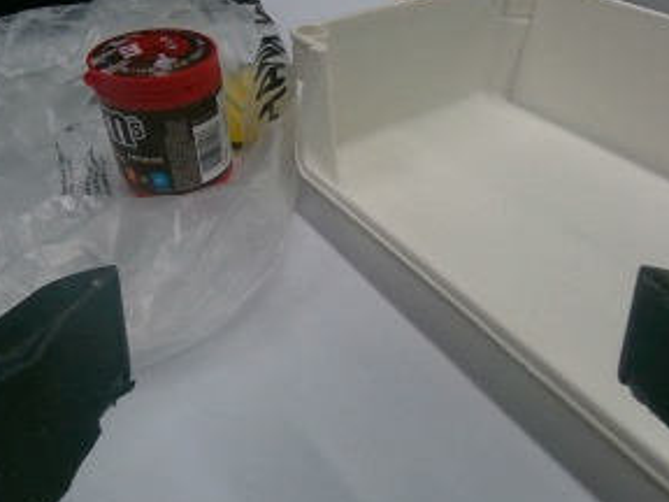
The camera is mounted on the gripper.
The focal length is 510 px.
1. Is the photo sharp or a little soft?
A little soft and grainy
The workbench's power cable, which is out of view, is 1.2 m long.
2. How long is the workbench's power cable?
1.2 m
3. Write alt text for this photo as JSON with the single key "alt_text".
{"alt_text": "A small brown tub with a red lid sits on a clear plastic bag beside an empty off-white tray, with two dark gripper fingers at the photo's edges."}
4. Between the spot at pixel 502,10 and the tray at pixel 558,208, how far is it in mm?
149mm
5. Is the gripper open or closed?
Open
